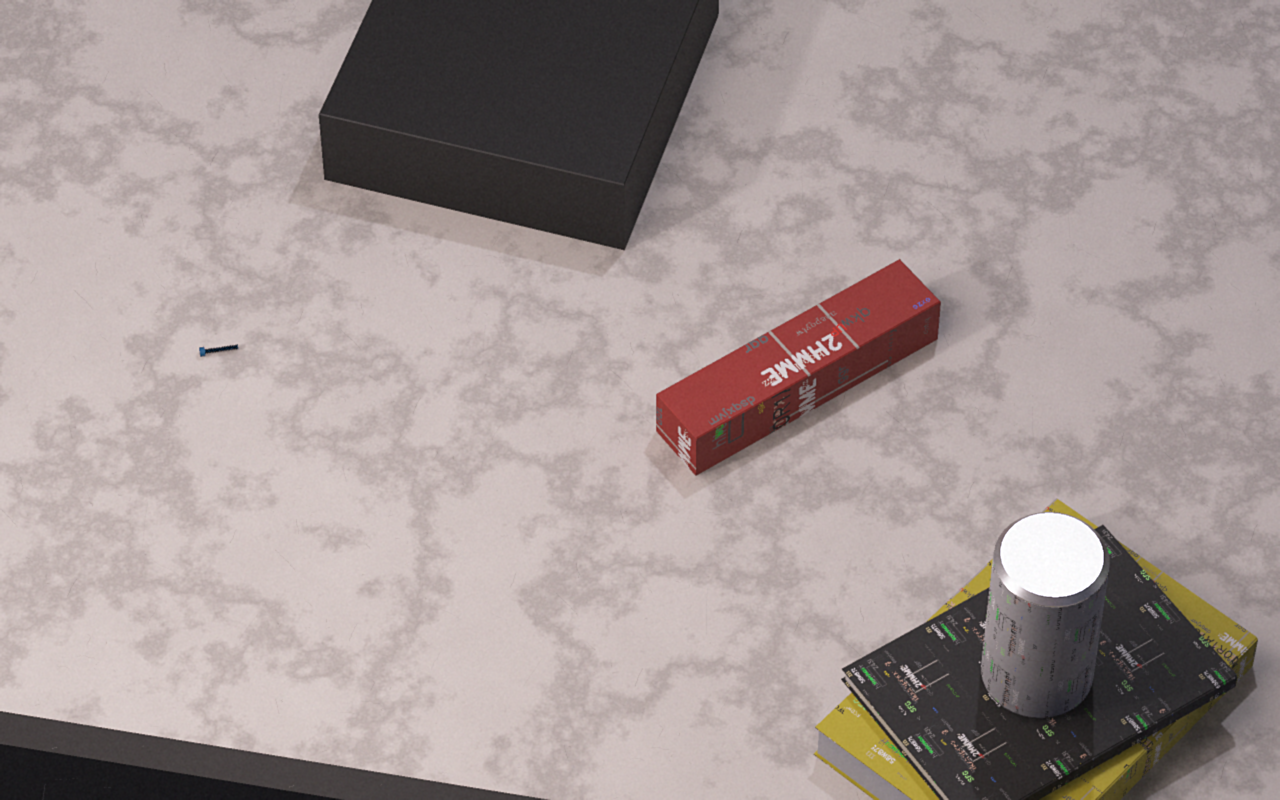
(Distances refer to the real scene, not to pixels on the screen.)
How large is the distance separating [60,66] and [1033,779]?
85.7cm

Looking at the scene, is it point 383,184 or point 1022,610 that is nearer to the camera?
point 1022,610

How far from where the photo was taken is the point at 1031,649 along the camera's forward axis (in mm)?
2490

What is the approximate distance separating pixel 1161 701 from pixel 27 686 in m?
0.68

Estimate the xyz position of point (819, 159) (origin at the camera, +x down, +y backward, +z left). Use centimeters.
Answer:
(-15.9, -286.7, -11.8)

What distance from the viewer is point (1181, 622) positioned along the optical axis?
8.496ft

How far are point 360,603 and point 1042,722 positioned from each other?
424mm

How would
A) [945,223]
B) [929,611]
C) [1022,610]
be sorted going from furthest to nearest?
1. [945,223]
2. [929,611]
3. [1022,610]

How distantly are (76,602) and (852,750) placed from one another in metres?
0.49

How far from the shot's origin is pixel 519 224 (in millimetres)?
2830

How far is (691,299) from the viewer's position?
110.03 inches

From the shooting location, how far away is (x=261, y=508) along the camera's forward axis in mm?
2693

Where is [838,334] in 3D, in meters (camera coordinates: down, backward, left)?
(-0.041, -2.726, -0.124)

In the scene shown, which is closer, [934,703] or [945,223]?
[934,703]

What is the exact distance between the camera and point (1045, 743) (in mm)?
2537

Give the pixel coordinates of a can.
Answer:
[1044, 614]

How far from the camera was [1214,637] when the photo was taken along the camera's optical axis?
2597mm

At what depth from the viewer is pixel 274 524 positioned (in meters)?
2.69
